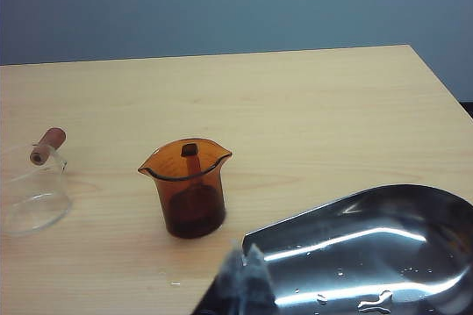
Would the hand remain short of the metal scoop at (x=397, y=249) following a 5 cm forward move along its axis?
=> Yes.
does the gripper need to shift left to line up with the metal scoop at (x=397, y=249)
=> No.
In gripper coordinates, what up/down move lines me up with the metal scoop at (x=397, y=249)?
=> Down 15.4 cm.
